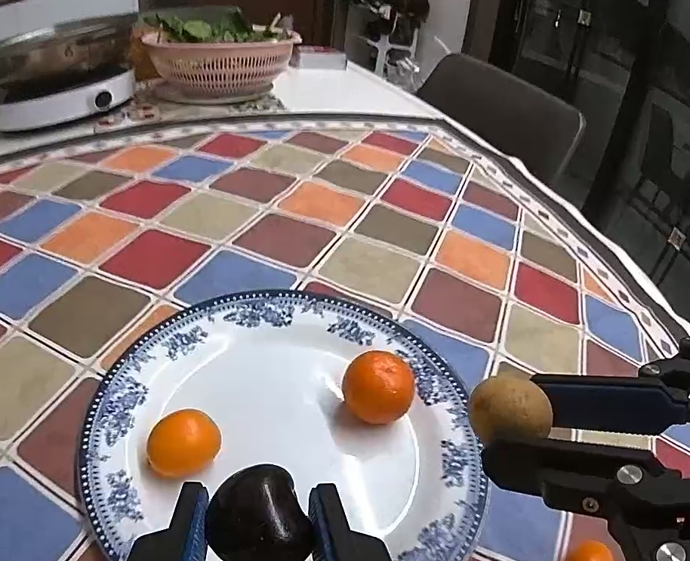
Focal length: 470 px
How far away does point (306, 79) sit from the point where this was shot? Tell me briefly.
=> Somewhere near 33.7 inches.
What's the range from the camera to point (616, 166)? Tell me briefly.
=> Approximately 50.7 inches.
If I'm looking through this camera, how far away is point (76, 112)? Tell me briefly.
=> I'd estimate 21.3 inches.
